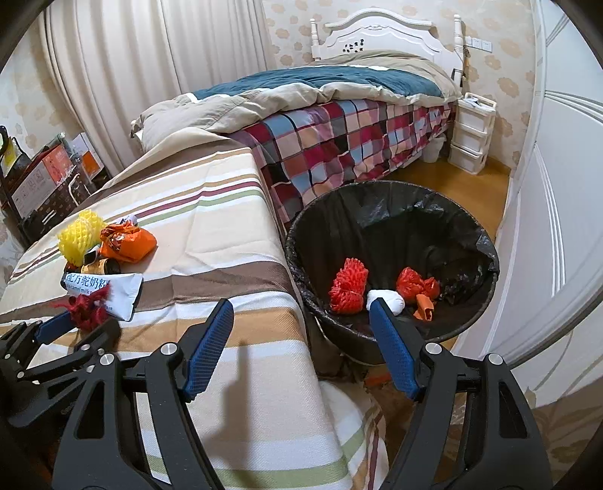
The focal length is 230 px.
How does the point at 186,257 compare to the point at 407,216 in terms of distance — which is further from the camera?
the point at 407,216

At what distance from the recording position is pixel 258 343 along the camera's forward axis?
125 millimetres

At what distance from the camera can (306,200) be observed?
0.667m

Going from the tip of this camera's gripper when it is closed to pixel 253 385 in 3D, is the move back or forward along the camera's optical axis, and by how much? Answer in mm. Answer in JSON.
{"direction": "back", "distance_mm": 21}

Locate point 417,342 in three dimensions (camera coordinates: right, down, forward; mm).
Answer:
(45, 39, 77)

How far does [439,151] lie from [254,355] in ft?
5.838

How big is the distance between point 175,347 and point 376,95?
85.0cm

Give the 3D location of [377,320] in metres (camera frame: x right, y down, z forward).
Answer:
(0.036, 0.037, 0.104)

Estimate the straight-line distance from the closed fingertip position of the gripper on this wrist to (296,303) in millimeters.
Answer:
27

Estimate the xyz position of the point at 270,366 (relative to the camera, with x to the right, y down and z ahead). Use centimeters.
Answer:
(-1.8, 6.8, 11.5)

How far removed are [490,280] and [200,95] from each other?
1.235 metres

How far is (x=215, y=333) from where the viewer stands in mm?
91

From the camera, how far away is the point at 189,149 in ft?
1.131

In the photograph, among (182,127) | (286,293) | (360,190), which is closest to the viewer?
(286,293)

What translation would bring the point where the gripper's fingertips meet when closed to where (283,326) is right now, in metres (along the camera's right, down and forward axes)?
(-0.012, 0.013, 0.003)

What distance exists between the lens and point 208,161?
12.54 inches

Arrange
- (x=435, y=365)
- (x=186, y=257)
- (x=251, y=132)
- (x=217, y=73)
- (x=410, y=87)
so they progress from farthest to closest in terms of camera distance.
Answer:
(x=217, y=73)
(x=410, y=87)
(x=251, y=132)
(x=186, y=257)
(x=435, y=365)

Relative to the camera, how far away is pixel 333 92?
0.564m

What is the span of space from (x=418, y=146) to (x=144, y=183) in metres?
1.233

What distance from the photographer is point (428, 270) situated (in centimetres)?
34.3

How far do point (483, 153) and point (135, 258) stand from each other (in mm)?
1930

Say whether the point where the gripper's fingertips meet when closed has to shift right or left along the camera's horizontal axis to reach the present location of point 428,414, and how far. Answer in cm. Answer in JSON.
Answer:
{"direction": "right", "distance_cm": 3.3}

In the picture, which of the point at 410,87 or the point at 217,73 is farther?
the point at 217,73

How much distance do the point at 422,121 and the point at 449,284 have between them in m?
1.072

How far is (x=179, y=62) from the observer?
4.191 feet

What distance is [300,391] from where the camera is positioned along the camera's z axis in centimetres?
10.5

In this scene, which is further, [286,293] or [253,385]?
[286,293]
